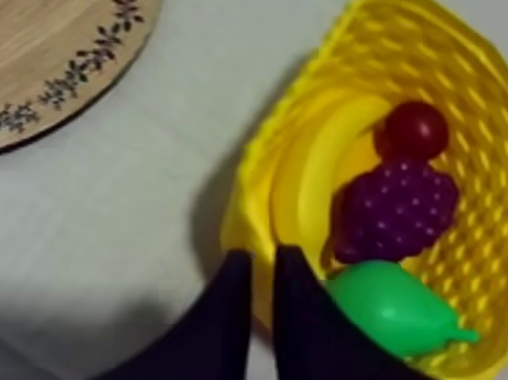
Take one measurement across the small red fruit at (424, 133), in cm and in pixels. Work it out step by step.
Actual span ≈ 4.8 cm
Endpoints: (384, 121), (448, 140)
Span in the image = √((448 - 384)² + (140 - 121)²) = 67 px
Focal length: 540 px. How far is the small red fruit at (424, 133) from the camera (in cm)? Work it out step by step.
Distance = focal length × actual span / span in the image = 540 × 4.8 / 67 = 38.7 cm
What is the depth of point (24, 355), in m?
0.245
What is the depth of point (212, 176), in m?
0.332
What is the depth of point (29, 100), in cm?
29.1
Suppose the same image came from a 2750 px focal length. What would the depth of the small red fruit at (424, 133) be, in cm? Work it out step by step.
Distance = focal length × actual span / span in the image = 2750 × 4.8 / 67 = 197.0 cm
